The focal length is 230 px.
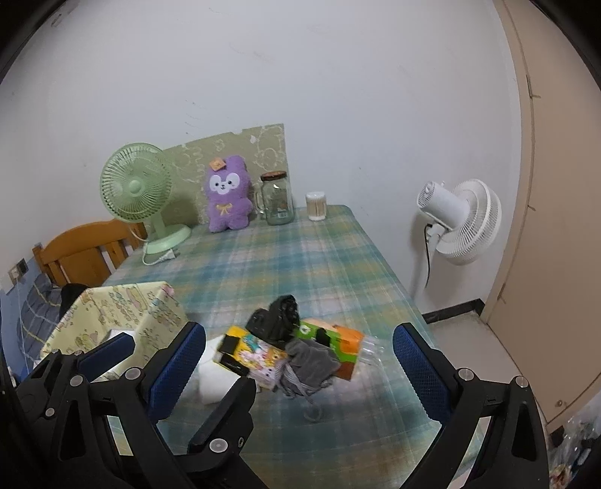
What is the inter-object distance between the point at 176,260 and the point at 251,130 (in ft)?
1.41

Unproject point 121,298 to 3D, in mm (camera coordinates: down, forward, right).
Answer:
(59, 271, -266)

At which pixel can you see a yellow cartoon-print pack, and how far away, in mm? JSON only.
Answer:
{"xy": [249, 351], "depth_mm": 231}

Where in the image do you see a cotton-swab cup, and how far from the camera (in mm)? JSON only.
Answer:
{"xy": [316, 206], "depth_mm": 616}

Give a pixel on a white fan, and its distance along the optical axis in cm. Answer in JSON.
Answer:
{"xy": [465, 222], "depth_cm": 55.0}

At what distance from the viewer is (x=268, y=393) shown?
0.23 metres

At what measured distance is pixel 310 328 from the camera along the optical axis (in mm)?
240

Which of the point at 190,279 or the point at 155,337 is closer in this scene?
the point at 155,337

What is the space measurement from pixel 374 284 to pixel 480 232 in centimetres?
40.1

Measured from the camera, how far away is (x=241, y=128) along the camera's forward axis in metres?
0.60

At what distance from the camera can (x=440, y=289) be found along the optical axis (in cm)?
98.2

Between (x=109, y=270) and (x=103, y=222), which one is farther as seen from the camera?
(x=109, y=270)

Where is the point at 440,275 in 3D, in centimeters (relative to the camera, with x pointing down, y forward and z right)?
(7.3, 93.7, 65.9)

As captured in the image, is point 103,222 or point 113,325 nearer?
point 113,325

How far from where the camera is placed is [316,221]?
629mm

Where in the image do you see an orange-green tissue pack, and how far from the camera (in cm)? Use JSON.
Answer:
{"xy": [338, 344], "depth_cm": 22.1}

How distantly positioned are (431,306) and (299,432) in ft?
3.59

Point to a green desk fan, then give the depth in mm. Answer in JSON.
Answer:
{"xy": [138, 196], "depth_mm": 471}

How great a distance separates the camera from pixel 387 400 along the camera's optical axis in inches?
7.83

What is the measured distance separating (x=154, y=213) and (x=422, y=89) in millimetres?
922

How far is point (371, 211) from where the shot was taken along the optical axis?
761mm

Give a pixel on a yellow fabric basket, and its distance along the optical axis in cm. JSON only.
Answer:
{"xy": [124, 308], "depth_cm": 27.7}

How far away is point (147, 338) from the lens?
0.20 meters
